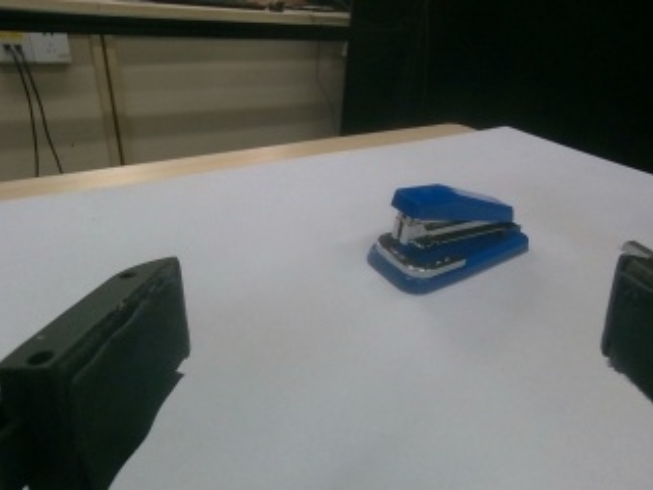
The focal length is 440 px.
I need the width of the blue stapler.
0.069 m

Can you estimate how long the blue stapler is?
0.112 m

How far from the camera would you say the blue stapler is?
0.317 m

